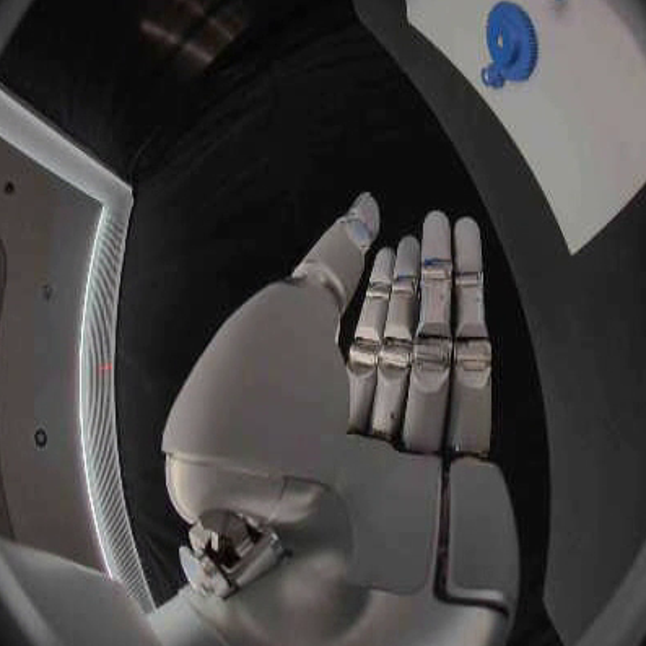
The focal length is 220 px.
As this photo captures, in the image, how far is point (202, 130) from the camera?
1128 millimetres

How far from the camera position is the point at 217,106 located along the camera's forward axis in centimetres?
111.1

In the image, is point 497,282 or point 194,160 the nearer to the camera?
point 497,282

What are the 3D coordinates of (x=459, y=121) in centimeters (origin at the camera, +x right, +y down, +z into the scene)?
(22.6, -26.1, 26.1)

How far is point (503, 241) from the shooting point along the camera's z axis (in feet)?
0.854

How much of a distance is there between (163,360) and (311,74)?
148.0 cm

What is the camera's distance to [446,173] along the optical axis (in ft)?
2.083

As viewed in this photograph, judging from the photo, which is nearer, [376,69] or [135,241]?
[376,69]

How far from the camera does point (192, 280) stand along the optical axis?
988 mm

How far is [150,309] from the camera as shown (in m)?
1.102

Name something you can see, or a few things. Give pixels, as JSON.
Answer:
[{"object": "gear", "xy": [510, 36]}]

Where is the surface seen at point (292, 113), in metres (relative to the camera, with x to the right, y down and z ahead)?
(-0.154, -0.827, 0.894)

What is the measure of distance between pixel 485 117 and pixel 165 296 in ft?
4.615

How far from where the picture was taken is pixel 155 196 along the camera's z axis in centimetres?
123.9

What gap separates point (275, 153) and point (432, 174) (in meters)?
0.687

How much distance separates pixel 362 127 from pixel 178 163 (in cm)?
126.0

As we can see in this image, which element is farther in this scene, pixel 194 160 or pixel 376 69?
pixel 194 160

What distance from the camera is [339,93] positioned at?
2.688ft
